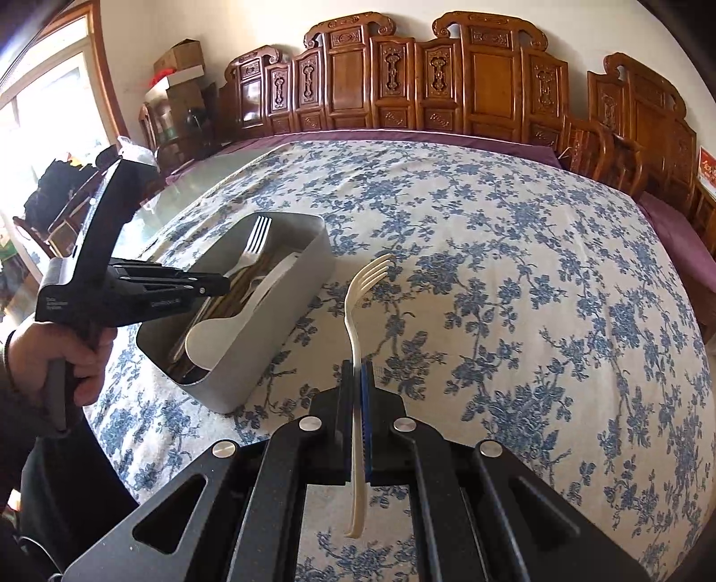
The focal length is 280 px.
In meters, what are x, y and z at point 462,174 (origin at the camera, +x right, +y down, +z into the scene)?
(0.189, -0.228, 0.430)

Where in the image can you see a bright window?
(49,117)

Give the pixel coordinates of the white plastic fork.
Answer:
(356, 294)

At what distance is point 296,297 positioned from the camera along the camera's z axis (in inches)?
9.42

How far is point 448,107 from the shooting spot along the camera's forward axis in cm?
94.8

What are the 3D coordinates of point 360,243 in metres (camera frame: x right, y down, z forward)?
(0.005, -0.069, 0.320)

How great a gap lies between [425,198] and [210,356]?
0.346 m

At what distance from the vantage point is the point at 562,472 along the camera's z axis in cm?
12.6

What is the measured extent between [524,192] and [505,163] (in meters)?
0.143

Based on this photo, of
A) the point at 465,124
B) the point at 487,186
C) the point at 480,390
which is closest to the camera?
the point at 480,390

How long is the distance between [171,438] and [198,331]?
0.103 metres

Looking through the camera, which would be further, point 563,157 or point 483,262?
point 563,157

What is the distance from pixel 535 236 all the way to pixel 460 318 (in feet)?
0.589

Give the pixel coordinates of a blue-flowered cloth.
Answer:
(514, 278)

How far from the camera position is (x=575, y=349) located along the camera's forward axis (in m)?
0.187

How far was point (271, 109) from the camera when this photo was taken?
1323 millimetres

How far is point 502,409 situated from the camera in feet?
0.562

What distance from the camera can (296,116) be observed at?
4.234 feet

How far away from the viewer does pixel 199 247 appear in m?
0.382

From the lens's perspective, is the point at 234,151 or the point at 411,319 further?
the point at 234,151
